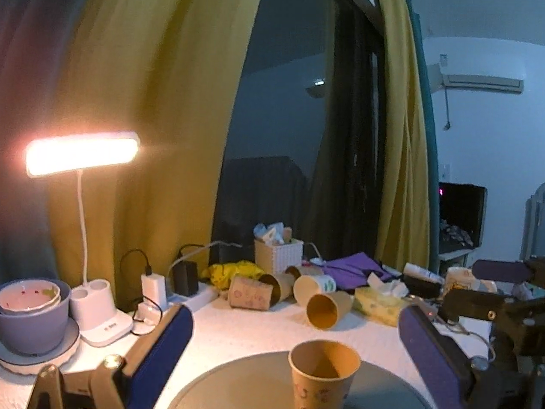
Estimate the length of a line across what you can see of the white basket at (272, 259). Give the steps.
True size ≈ 12.0 cm
Edge pixels: (254, 256), (302, 256)
Apparent size = 302 − 254 = 48 px
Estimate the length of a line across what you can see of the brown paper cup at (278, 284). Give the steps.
True size ≈ 5.9 cm
Edge pixels: (274, 274), (285, 299)
Apparent size = √((285 − 274)² + (299 − 274)²) = 27 px
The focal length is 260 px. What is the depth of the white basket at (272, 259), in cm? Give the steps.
Depth = focal length × true size ÷ apparent size = 260 × 12.0 ÷ 48 = 65.0 cm
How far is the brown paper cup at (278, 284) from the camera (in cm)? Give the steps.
Depth = focal length × true size ÷ apparent size = 260 × 5.9 ÷ 27 = 56.8 cm
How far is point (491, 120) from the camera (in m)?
1.494
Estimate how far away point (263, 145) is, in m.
0.737
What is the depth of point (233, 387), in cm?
29.2
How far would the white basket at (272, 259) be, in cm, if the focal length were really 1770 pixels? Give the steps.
Depth = focal length × true size ÷ apparent size = 1770 × 12.0 ÷ 48 = 442.5 cm
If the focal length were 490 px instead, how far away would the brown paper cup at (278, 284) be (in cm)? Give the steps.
Depth = focal length × true size ÷ apparent size = 490 × 5.9 ÷ 27 = 107.1 cm
